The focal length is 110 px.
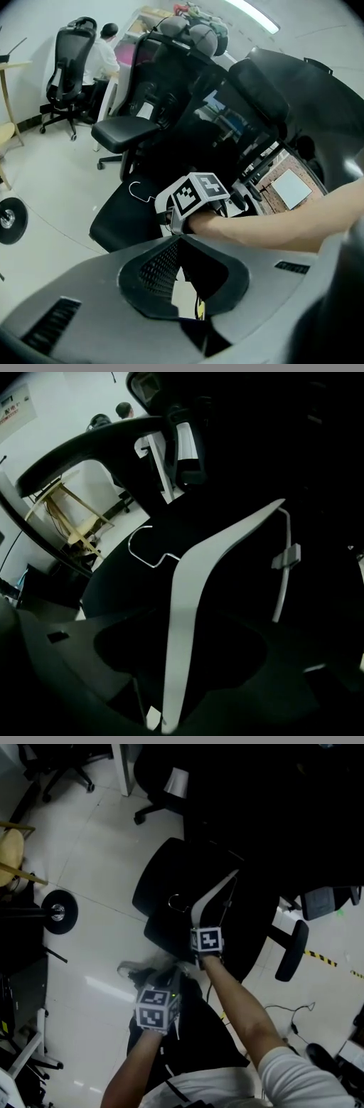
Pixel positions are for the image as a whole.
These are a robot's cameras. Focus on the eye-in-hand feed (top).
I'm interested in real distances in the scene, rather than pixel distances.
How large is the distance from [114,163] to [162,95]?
0.781 meters

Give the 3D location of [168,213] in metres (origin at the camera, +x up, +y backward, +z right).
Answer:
(-0.073, -0.247, -0.031)

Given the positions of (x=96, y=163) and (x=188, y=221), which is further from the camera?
(x=96, y=163)

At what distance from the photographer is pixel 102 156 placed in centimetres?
91.5

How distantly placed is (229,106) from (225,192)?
46.0 cm

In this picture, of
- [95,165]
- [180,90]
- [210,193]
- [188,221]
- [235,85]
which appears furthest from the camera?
[95,165]

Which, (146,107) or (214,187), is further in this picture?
(146,107)

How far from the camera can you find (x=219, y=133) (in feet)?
1.555

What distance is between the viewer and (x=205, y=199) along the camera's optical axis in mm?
162

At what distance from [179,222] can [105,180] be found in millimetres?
872

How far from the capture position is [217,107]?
42.2cm

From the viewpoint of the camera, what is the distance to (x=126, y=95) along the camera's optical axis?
52.5cm

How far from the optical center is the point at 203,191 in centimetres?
17.0

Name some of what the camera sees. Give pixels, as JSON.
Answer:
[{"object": "seated person", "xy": [106, 53]}]

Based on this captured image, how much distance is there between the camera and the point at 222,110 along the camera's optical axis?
428 mm

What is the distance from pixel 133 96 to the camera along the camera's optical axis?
531 mm

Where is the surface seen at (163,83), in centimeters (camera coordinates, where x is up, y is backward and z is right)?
(57.0, -47.3, -10.7)

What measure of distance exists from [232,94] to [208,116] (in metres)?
0.165
